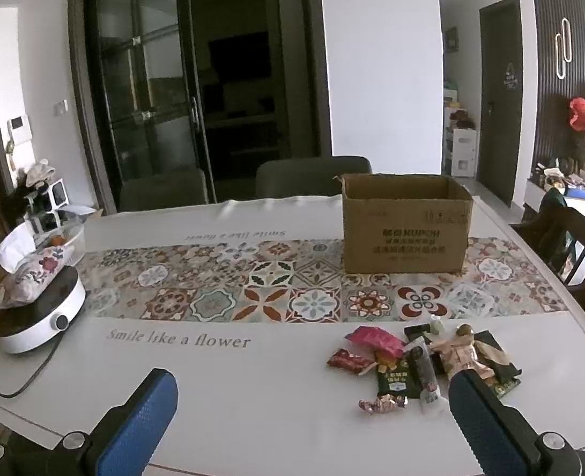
The 3D distance between the open cardboard box at (406, 223) and pixel (458, 131) comes to 137.6 inches.
Out of the white table at (237, 396) and the white cooker at (41, 308), the one further from the camera is the white cooker.
From where the picture was taken, pixel (397, 15) is about 52.1 inches away.
The image puts the open cardboard box at (406, 223) at a depth of 21.3 inches.
Judging by eye, pixel (458, 131) is 131.4 inches from the camera.
The white cooker at (41, 308) lies at a distance from pixel (157, 28) of about 69.4 inches.
